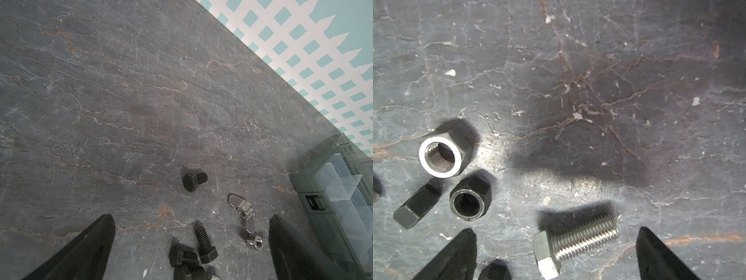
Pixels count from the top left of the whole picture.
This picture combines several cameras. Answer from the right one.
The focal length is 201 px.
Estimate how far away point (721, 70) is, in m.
0.104
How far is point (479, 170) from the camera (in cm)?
12.3
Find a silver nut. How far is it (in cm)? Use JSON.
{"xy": [440, 157], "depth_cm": 11.3}
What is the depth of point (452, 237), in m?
0.137
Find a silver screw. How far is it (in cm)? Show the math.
Location: (577, 244)
Edge pixels: (535, 260), (616, 221)
Span in pixels = √((616 - 535)² + (260 - 221)²) = 90 px
True span ≈ 5.0 cm
Depth = focal length × true span / span in pixels = 201 × 5.0 / 90 = 11.2 cm
